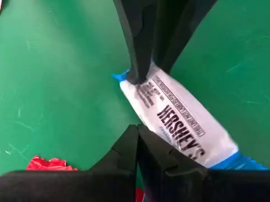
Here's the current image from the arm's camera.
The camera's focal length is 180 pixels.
[request] Which has the larger depth value, the spot at pixel (186, 122) or the spot at pixel (76, 81)? Answer in a sentence.
[reply] The farther one is the spot at pixel (76, 81).
[request] Which sits in front relative to the camera, the spot at pixel (247, 165) or the spot at pixel (80, 31)? Answer in a sentence.
[reply] The nearer one is the spot at pixel (247, 165).
[request] Going by depth from the camera, is the spot at pixel (224, 90) the nearer one relative to the spot at pixel (182, 141)? (Y/N)
[reply] N
[request] Say the depth of the narrow white-and-blue bar at (177, 120). Answer in a sentence.
[reply] It's about 9.9 cm away.
[request] how far the spot at pixel (186, 122) from the narrow white-and-blue bar at (177, 120)
Tell me briefly.
[reply] Around 0.5 cm.
[request] I need the actual distance from the spot at pixel (224, 90) to the spot at pixel (163, 66), not the on-screen one. Tell me briefly.
[reply] Roughly 4.3 cm in a straight line.
[request] Checking: how far is the spot at pixel (163, 66) from my camera right now? Tell me briefly.
[reply] Depth: 10.9 cm.
[request] I want to know how far the spot at pixel (76, 81) is from the spot at pixel (247, 165). Answer in a sentence.
[reply] I get 11.5 cm.
